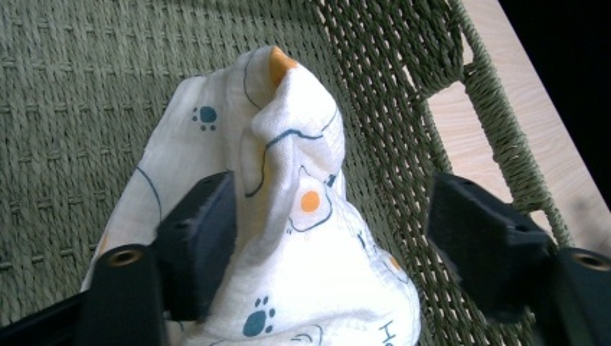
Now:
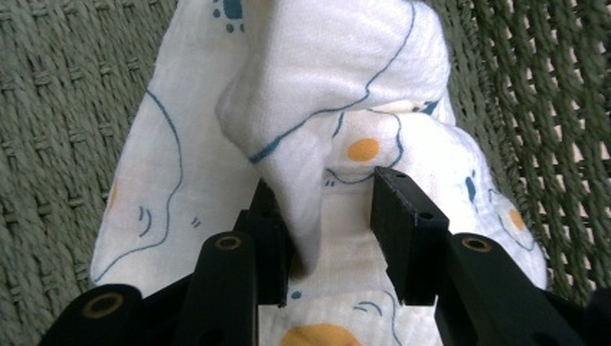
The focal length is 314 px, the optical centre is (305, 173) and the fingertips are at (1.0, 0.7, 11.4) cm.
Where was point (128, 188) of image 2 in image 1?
[116, 238]
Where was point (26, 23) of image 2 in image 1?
[49, 115]
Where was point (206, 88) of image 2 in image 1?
[183, 167]
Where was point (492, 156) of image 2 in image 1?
[382, 224]
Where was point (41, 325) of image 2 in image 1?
out of view
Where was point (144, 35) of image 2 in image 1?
[137, 129]
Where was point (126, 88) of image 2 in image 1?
[119, 165]
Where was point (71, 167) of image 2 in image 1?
[65, 223]
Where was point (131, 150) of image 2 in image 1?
[122, 210]
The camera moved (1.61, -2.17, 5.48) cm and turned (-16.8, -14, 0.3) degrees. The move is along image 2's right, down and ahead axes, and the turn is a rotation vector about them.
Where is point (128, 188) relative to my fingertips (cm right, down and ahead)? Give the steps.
Same point in image 1: (116, 238)
Lens distortion: small
Without the rotation = (116, 238) rotated by (16.8, 14, -0.3) degrees = (211, 143)
Disparity in x = 211 - 128 = 83 px
Pixels from centre = 211 - 305 = -94 px
Depth = (focal length · move right - pixels from centre · move ahead) / disparity = (314 · 1.61 - (-94) · 5.48) / 83 = (505.54 - (-515.12)) / 83 = 1020.66 / 83 = 12.3 cm
Right of the camera = (x - centre x) · depth / focal length = (128 - 305) · 12.3 / 314 = -6.9 cm
Down from the camera = (y - centre y) · depth / focal length = (188 - 173) · 12.3 / 314 = 0.6 cm
Offset = (right, down, depth) - fingertips = (-6.9, 0.6, 12.3) - (1.0, 0.7, 11.4) = (-7.9, -0.1, 0.9) cm
Between the fingers? no
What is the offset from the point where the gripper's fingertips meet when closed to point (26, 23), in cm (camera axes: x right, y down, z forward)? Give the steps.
Same point in image 1: (49, 115)
Lens distortion: small
Without the rotation = (49, 115) rotated by (16.8, 14, -0.3) degrees = (140, 30)
Disparity in x = 140 - 26 = 114 px
Pixels from centre = 140 - 305 = -165 px
Depth = (focal length · move right - pixels from centre · move ahead) / disparity = (314 · 1.61 - (-165) · 5.48) / 114 = (505.54 - (-904.2)) / 114 = 1409.74 / 114 = 12.4 cm
Right of the camera = (x - centre x) · depth / focal length = (26 - 305) · 12.4 / 314 = -11.0 cm
Down from the camera = (y - centre y) · depth / focal length = (23 - 173) · 12.4 / 314 = -5.9 cm
Offset = (right, down, depth) - fingertips = (-11.0, -5.9, 12.4) - (1.0, 0.7, 11.4) = (-12.0, -6.6, 1.0) cm
Between the fingers? no
